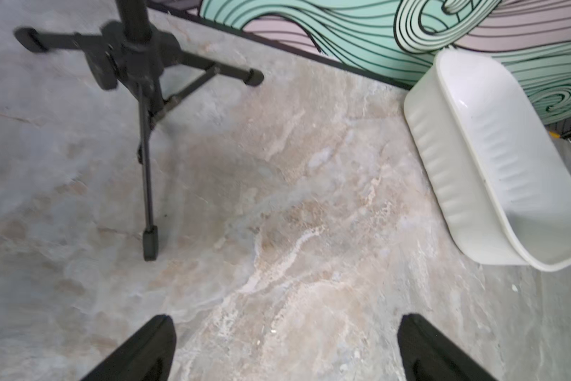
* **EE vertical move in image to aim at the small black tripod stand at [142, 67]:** up
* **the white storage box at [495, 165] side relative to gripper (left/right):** right
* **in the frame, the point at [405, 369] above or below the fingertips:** below
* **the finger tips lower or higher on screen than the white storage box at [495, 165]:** lower
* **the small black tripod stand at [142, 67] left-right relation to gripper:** left
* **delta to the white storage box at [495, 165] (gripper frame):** right: 0.318 metres, down: 0.042 metres and forward: 0.275 metres
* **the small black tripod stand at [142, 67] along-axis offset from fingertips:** 0.101 metres
